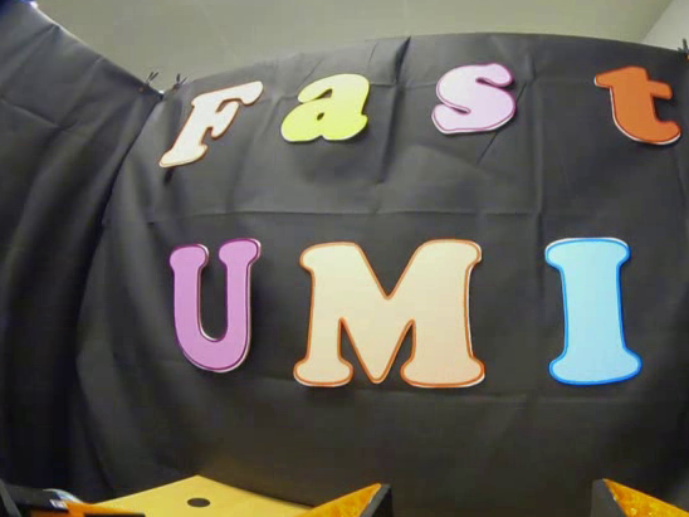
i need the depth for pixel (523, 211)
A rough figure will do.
67 cm
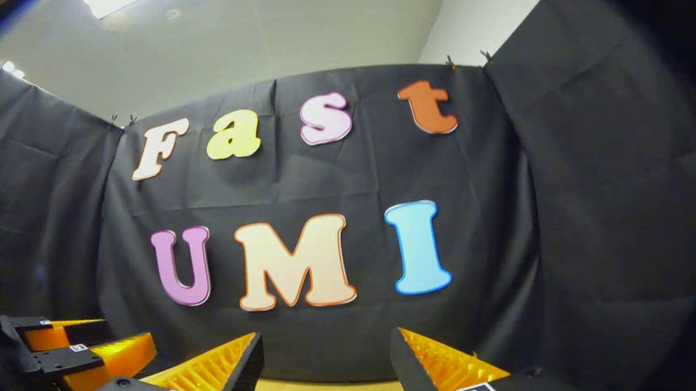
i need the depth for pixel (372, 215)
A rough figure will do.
74 cm
